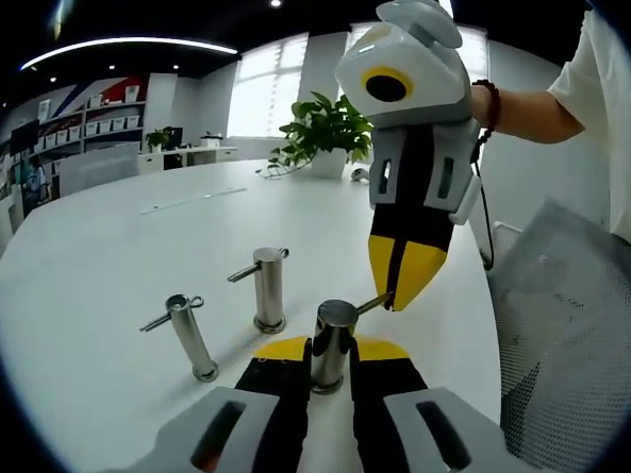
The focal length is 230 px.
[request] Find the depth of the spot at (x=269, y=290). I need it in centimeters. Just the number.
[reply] 15.0
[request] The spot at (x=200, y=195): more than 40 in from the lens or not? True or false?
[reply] False.
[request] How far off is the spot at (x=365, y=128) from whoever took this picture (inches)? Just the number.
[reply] 30.9
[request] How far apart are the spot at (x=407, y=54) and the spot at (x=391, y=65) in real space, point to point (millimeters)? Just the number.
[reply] 11
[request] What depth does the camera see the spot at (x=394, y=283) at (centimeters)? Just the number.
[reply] 13.6
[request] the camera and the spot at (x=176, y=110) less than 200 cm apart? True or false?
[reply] False.
